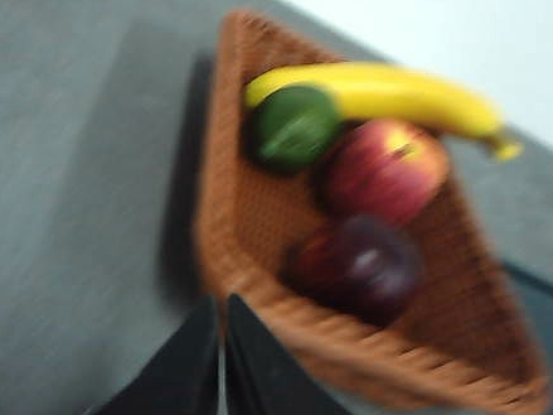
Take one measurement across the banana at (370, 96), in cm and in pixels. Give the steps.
Physical span ≈ 17.4 cm
Endpoints: (263, 74), (502, 124)
Span in the image = sqrt((502 - 263)^2 + (124 - 74)^2) = 244 px
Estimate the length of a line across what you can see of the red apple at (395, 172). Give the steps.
Physical span ≈ 6.8 cm
Endpoints: (334, 161), (441, 181)
Span in the image = sqrt((441 - 334)^2 + (181 - 161)^2) = 109 px
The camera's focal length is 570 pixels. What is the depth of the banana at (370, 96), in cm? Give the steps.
Distance = focal length * physical span / span in the image = 570 * 17.4 / 244 = 40.6 cm
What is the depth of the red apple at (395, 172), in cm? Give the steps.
Distance = focal length * physical span / span in the image = 570 * 6.8 / 109 = 35.6 cm
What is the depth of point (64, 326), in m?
0.24
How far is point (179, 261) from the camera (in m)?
0.30
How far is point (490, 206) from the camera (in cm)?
57.0
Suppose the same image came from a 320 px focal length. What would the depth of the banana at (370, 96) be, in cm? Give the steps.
Distance = focal length * physical span / span in the image = 320 * 17.4 / 244 = 22.8 cm
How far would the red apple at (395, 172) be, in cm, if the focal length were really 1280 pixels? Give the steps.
Distance = focal length * physical span / span in the image = 1280 * 6.8 / 109 = 79.9 cm
